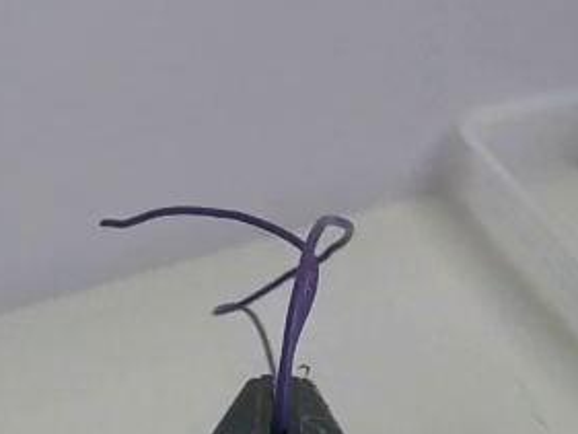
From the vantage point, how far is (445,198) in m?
0.885

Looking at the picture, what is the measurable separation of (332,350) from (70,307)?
22.9cm

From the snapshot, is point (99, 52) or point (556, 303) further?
point (556, 303)

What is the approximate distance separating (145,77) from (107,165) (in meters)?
0.081

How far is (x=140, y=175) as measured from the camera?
660 mm

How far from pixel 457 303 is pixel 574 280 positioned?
0.359 feet

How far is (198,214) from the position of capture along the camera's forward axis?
2.380 feet

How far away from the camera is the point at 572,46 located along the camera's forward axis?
850mm

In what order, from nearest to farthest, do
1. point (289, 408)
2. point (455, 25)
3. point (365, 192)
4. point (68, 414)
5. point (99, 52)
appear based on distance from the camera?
point (289, 408) < point (99, 52) < point (68, 414) < point (455, 25) < point (365, 192)

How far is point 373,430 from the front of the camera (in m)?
0.654

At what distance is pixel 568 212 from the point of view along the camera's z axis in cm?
89.1

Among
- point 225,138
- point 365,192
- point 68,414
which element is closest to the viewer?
point 68,414

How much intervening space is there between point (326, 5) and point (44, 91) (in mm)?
222

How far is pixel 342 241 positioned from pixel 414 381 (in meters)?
0.165

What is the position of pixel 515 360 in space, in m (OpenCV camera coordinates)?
(0.202, 0.132, 0.735)

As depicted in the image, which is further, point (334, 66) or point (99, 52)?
point (334, 66)

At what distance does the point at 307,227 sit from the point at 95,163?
0.883ft

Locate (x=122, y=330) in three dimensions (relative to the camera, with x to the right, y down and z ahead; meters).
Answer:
(-0.147, 0.097, 0.686)

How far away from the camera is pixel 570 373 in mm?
736

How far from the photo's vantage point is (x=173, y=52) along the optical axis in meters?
0.592

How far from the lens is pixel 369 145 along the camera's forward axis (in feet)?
2.581

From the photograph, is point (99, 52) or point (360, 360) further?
point (360, 360)

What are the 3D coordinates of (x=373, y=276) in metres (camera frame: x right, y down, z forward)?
(0.076, 0.059, 0.781)
